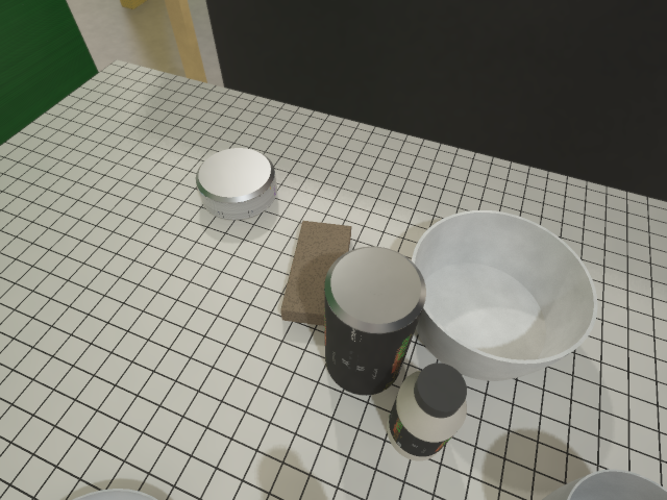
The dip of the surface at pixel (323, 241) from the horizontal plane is 0 deg.
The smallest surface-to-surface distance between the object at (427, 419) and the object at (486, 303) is 2.7 centimeters.
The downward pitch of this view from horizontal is 53 deg.
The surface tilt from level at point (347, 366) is 90 deg.
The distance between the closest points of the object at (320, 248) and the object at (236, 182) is 5.1 centimeters.
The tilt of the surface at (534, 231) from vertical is 5 deg.
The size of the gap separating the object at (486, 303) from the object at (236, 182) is 17.4 centimeters.
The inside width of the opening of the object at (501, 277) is 14.1 centimeters.
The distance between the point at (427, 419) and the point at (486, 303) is 17.3 centimeters.
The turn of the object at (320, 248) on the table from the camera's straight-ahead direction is 7 deg.
